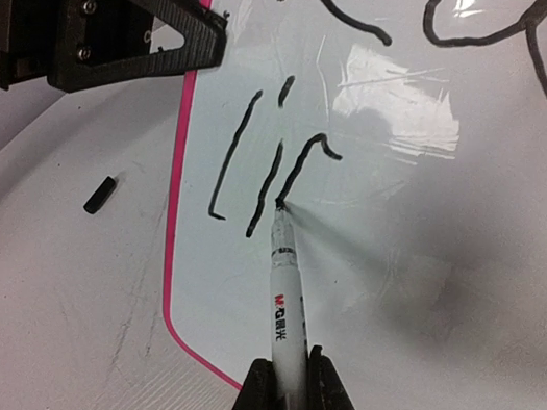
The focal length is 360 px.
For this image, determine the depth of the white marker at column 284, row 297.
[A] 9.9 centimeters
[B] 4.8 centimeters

[A]

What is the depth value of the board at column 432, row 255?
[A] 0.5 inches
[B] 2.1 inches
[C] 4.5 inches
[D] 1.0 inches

[C]

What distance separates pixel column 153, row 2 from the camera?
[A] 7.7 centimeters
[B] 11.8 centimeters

[B]

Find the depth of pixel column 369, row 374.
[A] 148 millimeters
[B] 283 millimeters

[A]

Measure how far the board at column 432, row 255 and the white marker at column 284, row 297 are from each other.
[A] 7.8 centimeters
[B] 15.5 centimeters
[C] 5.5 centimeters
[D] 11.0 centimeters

[C]

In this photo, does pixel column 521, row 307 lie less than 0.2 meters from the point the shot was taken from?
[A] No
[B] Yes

[B]

